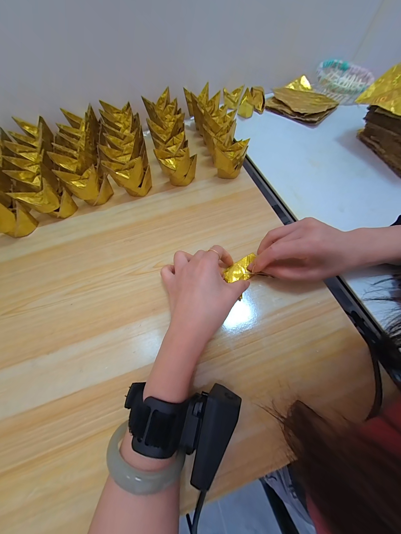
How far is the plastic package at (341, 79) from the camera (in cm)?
44.0
